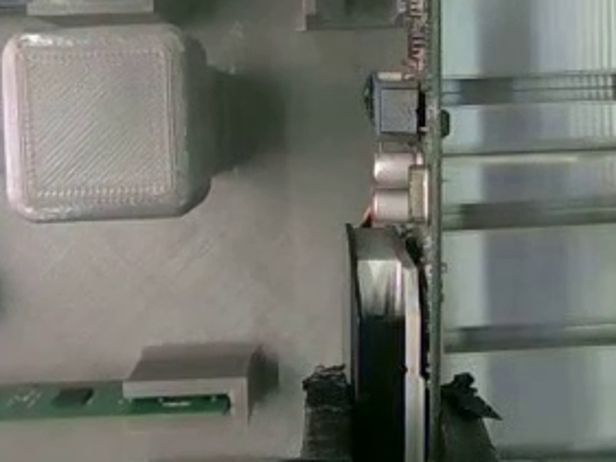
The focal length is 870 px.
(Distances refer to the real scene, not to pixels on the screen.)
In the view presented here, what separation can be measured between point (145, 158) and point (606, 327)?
20.1 cm

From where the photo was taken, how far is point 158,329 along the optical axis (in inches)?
10.91

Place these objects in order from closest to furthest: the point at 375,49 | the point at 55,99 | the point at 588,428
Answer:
the point at 55,99
the point at 375,49
the point at 588,428

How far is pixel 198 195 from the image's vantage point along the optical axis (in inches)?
5.31

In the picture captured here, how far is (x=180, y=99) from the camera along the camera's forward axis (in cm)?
12.8

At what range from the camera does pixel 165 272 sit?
0.902 ft

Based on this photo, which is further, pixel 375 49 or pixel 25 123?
pixel 375 49

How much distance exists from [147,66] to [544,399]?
0.672 feet

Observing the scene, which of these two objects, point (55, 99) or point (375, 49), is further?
point (375, 49)

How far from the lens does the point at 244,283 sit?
27.6cm

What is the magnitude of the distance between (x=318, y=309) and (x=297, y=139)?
54mm

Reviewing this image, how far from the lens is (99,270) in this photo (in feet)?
0.900

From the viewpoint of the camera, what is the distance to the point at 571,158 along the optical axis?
27.5 centimetres

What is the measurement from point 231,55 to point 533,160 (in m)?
0.102

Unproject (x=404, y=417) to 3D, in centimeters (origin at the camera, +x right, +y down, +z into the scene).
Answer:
(1.6, 3.0, 14.1)

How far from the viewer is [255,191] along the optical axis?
27.2 centimetres

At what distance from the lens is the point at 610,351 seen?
282 millimetres

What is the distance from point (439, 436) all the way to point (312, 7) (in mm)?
127

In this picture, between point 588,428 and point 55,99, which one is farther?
point 588,428

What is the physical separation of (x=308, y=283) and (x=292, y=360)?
2.5cm

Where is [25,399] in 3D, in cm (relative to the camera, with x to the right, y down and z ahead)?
(-8.3, 4.9, 26.6)

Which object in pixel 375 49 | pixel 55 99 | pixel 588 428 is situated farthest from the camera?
pixel 588 428

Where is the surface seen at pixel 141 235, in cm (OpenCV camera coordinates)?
(-5.2, 0.1, 27.3)
